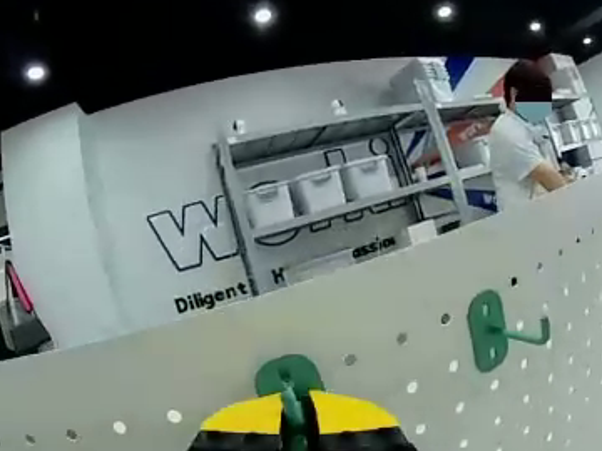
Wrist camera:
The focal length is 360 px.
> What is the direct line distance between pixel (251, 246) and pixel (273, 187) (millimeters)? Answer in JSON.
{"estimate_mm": 378}
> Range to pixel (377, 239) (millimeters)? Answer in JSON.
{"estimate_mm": 2744}
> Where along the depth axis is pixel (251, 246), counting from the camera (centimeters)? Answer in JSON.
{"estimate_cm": 202.5}
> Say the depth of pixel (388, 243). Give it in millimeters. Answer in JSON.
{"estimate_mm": 2748}
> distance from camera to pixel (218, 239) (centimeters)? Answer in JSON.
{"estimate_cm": 252.0}
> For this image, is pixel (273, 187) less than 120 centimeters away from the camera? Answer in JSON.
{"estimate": false}
